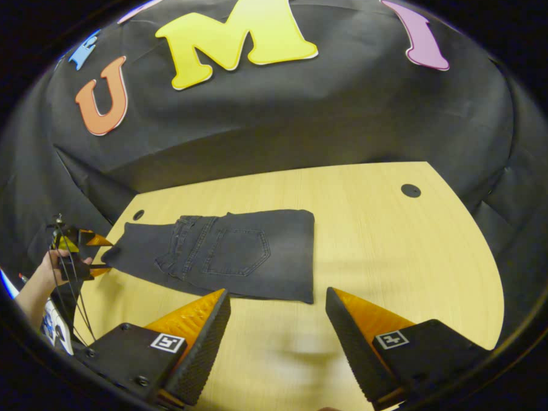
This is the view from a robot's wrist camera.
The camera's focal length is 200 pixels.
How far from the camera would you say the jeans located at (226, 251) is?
0.342 m
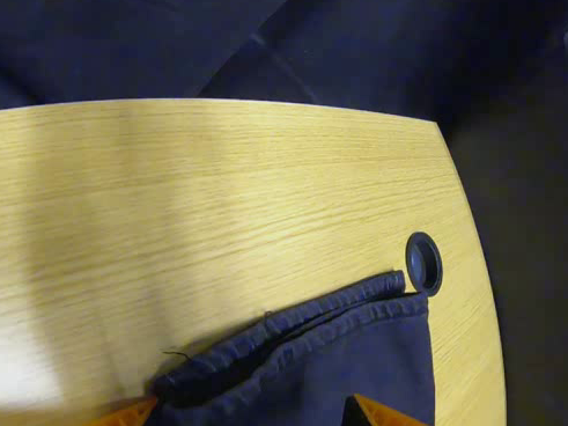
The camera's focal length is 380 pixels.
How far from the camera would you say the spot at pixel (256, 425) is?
0.147 m
